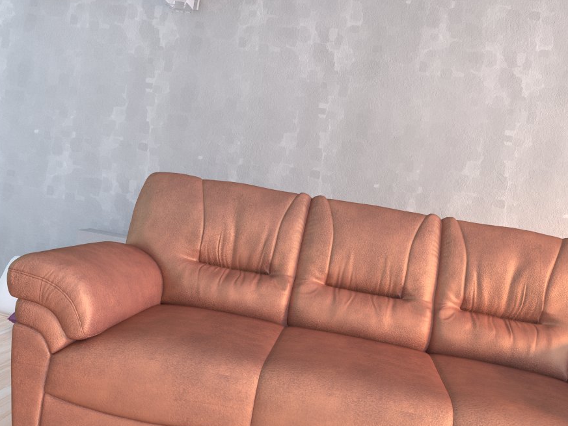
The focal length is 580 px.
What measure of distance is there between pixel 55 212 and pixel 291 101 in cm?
161

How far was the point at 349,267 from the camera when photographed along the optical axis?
7.56 ft

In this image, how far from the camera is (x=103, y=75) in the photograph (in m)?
3.51

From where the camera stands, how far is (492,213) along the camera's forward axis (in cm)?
324

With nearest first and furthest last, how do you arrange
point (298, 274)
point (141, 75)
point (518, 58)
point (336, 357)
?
point (336, 357) < point (298, 274) < point (518, 58) < point (141, 75)

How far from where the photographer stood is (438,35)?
10.7ft

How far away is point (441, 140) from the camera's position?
3.27 meters

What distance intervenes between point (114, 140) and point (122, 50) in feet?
1.77

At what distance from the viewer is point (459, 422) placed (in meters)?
1.60

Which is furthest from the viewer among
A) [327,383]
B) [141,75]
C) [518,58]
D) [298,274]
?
[141,75]

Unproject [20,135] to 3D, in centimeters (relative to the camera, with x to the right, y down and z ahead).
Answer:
(-163, -48, 358)

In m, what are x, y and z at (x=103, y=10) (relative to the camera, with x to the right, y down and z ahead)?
(-1.08, -1.22, 3.50)

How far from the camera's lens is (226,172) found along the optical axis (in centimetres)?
343

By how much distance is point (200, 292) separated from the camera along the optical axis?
7.44ft

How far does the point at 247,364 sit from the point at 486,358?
0.97 m

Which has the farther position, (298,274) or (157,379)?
(298,274)

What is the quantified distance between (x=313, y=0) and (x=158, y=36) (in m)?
0.94

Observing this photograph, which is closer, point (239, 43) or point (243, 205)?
point (243, 205)

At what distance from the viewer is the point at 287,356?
5.90ft

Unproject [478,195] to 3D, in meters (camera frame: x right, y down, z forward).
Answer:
(1.10, -0.10, 3.25)

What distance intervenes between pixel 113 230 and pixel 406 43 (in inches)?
80.6

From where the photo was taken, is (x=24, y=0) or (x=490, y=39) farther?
(x=24, y=0)

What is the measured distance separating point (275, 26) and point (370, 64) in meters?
0.59
